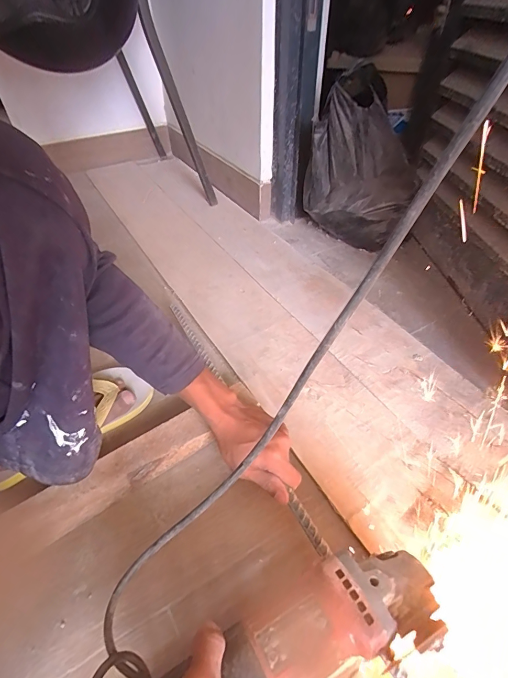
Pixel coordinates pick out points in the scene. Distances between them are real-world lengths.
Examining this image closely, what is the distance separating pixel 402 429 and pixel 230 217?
690 millimetres

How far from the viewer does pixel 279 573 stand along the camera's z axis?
15.12 inches

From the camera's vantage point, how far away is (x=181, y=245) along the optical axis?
2.836 ft

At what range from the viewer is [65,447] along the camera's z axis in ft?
1.074

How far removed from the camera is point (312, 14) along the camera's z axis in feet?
2.084

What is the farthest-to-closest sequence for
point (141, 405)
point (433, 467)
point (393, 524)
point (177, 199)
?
point (177, 199) > point (141, 405) > point (433, 467) > point (393, 524)

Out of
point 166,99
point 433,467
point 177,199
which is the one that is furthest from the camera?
point 166,99

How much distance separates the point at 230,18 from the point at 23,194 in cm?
79.6

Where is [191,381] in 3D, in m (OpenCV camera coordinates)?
(-0.069, 0.047, 0.404)

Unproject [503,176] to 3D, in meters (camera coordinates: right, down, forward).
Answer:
(0.414, -0.269, 0.609)

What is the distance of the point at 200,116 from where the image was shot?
3.231 feet

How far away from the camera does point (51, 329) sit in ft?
0.819

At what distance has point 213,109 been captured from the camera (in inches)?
36.47

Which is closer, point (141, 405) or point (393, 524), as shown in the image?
point (393, 524)

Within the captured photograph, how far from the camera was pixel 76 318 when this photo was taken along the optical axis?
243mm

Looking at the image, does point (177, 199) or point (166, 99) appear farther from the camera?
point (166, 99)

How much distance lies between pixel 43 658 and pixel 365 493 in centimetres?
35.8

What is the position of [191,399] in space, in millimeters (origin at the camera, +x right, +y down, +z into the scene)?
(-71, 68, 415)

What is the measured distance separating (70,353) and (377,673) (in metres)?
0.367

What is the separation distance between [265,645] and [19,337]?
10.34 inches

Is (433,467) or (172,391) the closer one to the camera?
(172,391)

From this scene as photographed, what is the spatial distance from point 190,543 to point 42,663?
159 millimetres

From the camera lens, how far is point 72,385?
11.04 inches
